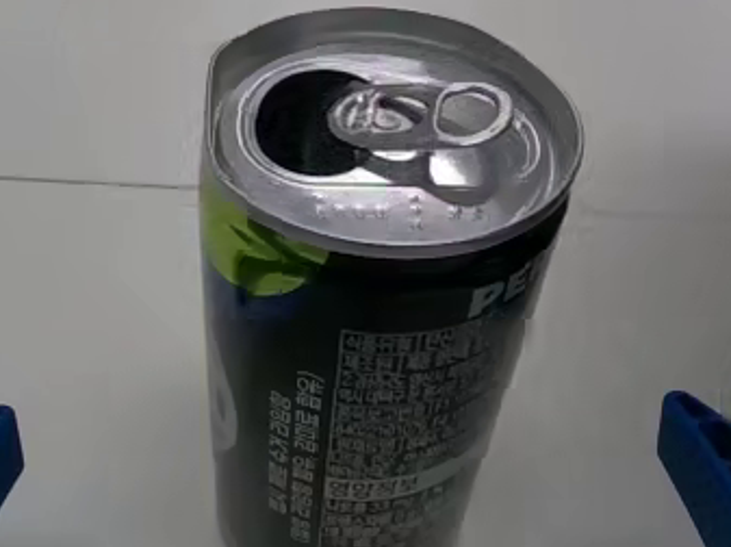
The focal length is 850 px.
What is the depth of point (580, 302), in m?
0.233
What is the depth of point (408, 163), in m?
0.109
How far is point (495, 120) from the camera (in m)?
0.116
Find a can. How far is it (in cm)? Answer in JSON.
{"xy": [378, 239], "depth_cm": 9.9}
